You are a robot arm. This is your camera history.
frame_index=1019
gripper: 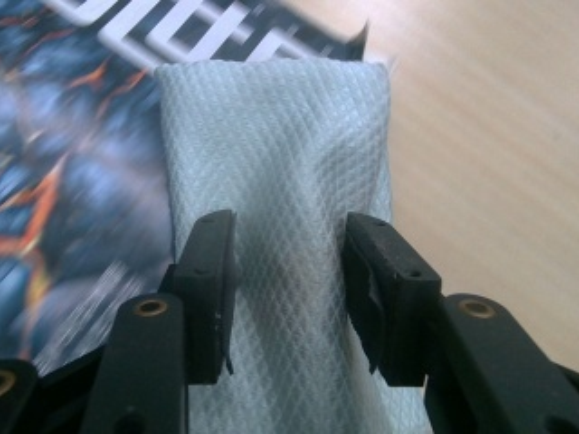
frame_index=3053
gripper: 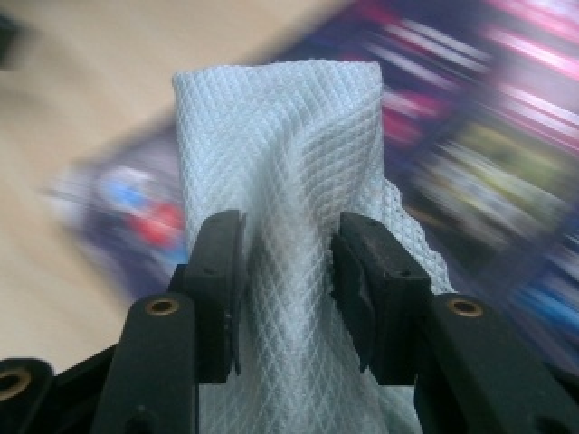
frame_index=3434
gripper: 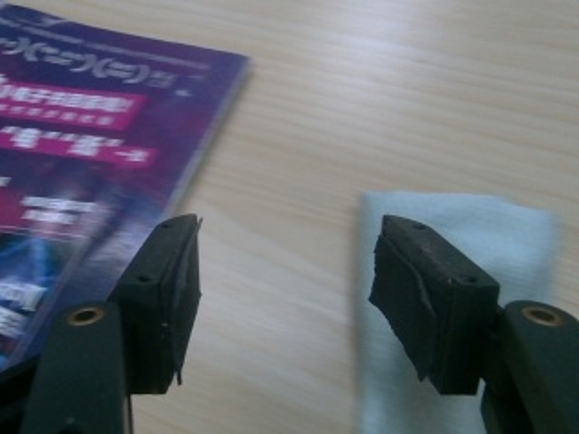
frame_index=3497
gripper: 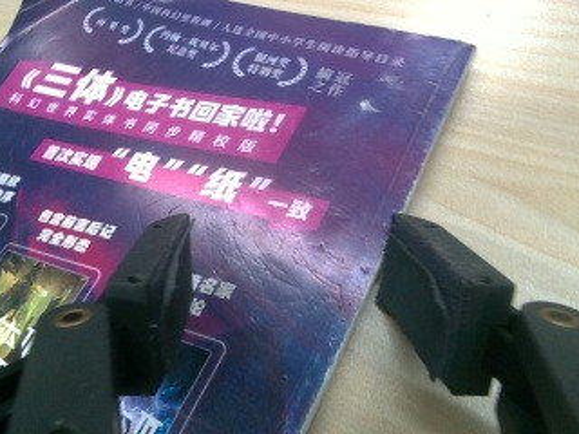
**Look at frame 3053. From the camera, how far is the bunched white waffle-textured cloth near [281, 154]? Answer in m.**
0.100 m, roughly.

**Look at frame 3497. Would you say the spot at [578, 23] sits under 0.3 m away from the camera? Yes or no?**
yes

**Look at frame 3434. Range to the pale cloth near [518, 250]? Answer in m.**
The pale cloth near [518, 250] sits about 0.163 m away.

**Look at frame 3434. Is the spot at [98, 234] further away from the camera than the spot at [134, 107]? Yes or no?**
no

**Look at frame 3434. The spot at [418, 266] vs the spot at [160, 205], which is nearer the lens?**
The spot at [418, 266] is in front.

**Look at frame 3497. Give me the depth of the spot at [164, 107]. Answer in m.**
0.154 m, roughly.

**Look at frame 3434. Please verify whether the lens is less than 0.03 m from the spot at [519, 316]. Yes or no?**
no

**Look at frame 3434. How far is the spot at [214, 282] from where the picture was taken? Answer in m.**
0.154 m.

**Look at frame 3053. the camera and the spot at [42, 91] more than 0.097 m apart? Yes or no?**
yes

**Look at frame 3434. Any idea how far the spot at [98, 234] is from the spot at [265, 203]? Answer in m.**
~0.071 m

